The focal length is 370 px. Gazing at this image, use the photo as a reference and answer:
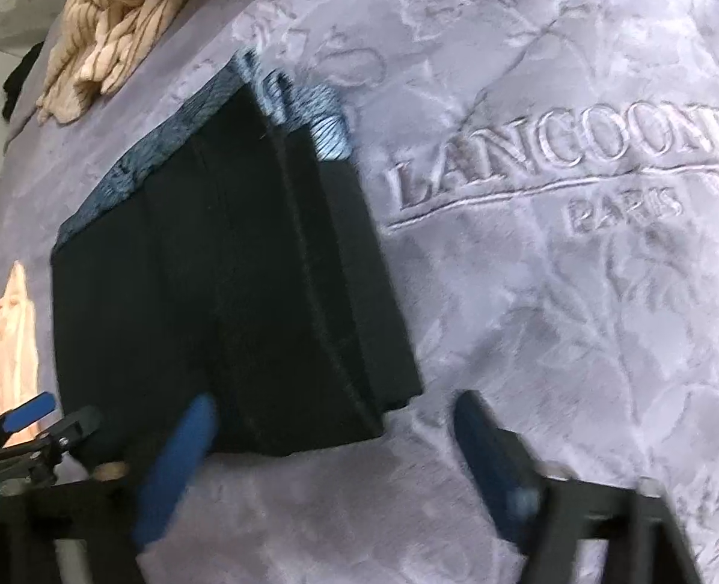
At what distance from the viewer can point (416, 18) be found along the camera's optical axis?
0.542 ft

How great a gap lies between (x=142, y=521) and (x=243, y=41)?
0.964 feet

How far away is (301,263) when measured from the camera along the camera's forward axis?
5.87 inches

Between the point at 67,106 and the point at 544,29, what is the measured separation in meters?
0.601

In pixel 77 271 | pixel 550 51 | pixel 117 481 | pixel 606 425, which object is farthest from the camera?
pixel 77 271

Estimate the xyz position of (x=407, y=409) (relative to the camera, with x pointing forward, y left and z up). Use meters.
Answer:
(0.155, -0.021, -0.051)

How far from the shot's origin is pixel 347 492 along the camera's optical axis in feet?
0.532

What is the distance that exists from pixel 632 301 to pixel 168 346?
21.7 cm

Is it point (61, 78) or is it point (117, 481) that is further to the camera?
point (61, 78)

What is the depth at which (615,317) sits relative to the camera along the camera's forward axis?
0.121 meters

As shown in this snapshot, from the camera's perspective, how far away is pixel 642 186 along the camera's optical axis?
0.398 ft

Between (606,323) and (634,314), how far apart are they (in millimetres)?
13

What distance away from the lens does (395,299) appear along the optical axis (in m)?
0.159

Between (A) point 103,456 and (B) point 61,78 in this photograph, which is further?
(B) point 61,78

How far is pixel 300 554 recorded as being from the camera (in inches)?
6.55

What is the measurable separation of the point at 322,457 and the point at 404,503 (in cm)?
4.7

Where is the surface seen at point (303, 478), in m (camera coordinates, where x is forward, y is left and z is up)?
(0.172, 0.028, -0.096)

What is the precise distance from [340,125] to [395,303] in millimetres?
93

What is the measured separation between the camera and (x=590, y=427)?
0.117 meters

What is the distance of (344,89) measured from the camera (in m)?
0.188

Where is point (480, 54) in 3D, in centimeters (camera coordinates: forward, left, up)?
(15.4, -6.4, 12.1)

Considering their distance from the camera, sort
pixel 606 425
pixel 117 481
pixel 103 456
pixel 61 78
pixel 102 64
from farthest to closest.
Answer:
pixel 61 78 → pixel 102 64 → pixel 103 456 → pixel 606 425 → pixel 117 481
